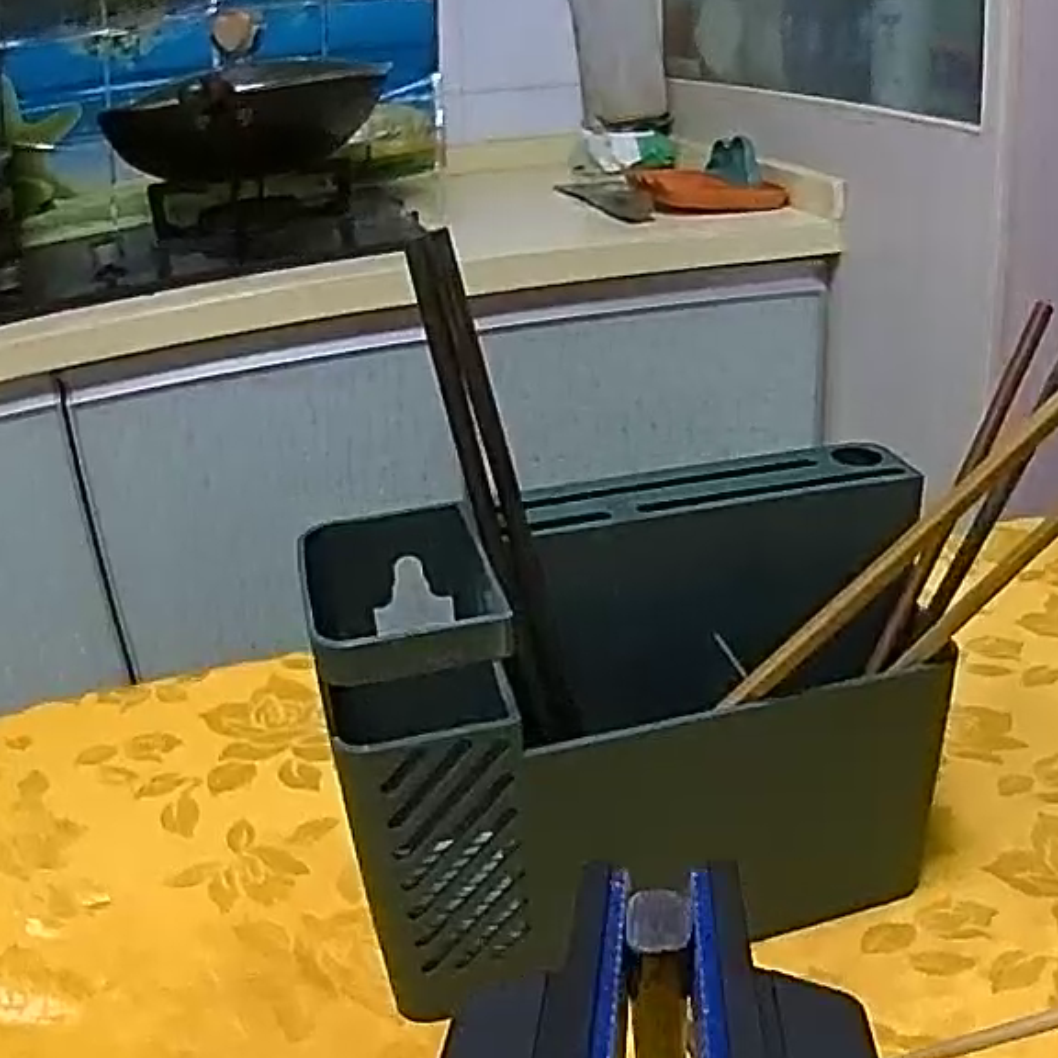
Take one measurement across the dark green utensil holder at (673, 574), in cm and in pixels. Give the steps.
Physical span: about 20.3 cm
Edges: (340, 778), (953, 666)
Apparent span = sqrt((953 - 340)^2 + (778 - 666)^2) = 623 px
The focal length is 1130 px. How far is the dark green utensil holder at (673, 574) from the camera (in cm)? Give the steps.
Distance from the camera = focal length * physical span / apparent span = 1130 * 20.3 / 623 = 36.8 cm
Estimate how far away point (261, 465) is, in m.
0.989
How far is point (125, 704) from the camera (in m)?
0.554
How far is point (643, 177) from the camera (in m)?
1.133
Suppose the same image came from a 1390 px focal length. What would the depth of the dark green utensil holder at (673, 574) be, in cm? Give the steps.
Distance from the camera = focal length * physical span / apparent span = 1390 * 20.3 / 623 = 45.3 cm
